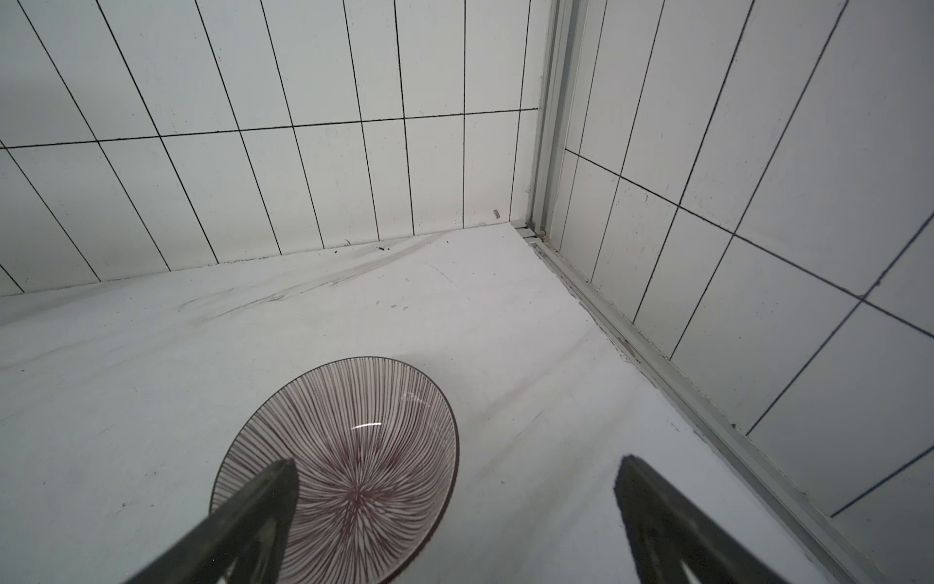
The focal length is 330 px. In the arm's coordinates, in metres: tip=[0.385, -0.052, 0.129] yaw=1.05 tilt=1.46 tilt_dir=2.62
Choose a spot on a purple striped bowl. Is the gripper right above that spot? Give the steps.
Purple striped bowl: at (338, 455)
Going straight down, the gripper lands: below the picture
Gap right in the picture ≈ -0.072 m
Gap up in the picture ≈ 0.066 m
Picture right, in the arm's axes = (cos(yaw), sin(yaw)) = (cos(1.05), sin(1.05)) = (0.498, 0.867)
Picture up, in the arm's axes = (-sin(yaw), cos(yaw)) = (-0.867, 0.498)
Move = gap right * picture right + gap up * picture up = -0.072 * (0.498, 0.867) + 0.066 * (-0.867, 0.498) = (-0.093, -0.030) m
Target = tip + move = (0.385, -0.052) + (-0.093, -0.030) = (0.292, -0.082) m
Distance to move = sqrt((-0.093)^2 + (-0.030)^2) = 0.098 m
Lined up (within 0.02 m)? 0.098 >= 0.02, so no
